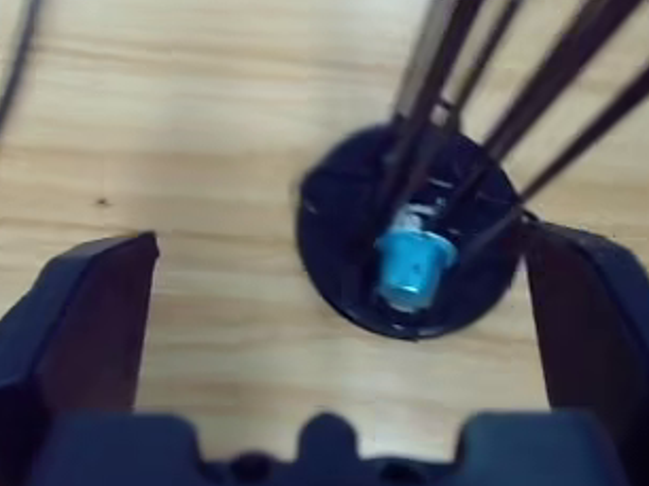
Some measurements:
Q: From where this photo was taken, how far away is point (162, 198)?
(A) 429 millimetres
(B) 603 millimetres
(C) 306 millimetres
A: (C)
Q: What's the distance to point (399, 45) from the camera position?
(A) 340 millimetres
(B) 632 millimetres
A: (A)
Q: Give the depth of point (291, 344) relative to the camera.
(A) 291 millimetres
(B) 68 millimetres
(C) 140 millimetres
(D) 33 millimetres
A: (A)
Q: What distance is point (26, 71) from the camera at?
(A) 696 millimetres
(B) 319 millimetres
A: (B)
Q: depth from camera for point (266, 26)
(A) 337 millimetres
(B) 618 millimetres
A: (A)
